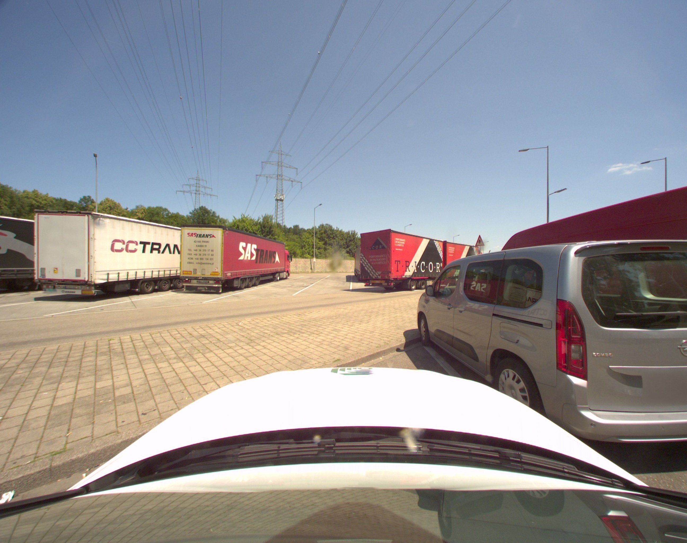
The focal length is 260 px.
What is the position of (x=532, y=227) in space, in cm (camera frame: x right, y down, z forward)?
(434, -99, 607)

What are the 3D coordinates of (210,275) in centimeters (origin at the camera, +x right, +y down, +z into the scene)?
(-812, 31, 1511)

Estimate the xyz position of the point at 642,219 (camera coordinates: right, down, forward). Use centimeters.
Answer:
(406, -69, 354)

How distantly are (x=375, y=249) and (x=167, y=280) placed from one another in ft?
43.7

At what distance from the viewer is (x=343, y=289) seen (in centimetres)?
1953

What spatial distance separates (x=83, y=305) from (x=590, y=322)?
16148 mm

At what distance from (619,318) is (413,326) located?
4.71 m

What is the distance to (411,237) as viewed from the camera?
59.8 ft

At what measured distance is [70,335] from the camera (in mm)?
5898

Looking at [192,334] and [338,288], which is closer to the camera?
[192,334]

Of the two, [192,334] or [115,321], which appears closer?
[192,334]

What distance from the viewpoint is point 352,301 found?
1221cm

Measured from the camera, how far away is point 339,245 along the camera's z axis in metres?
57.6

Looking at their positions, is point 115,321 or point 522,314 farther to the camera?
point 115,321

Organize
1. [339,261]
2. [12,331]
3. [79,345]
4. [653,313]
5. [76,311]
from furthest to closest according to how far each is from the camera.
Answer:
[339,261] → [76,311] → [12,331] → [79,345] → [653,313]

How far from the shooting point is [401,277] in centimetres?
1738

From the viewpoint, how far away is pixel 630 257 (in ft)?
6.95

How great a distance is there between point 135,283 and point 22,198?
113106 millimetres

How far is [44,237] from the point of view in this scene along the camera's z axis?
11.4 m

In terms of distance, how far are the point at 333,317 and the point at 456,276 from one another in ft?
14.0

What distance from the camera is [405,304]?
1022 centimetres

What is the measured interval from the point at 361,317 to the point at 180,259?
15.2 meters

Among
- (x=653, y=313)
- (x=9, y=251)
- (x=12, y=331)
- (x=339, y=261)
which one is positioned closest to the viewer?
(x=653, y=313)
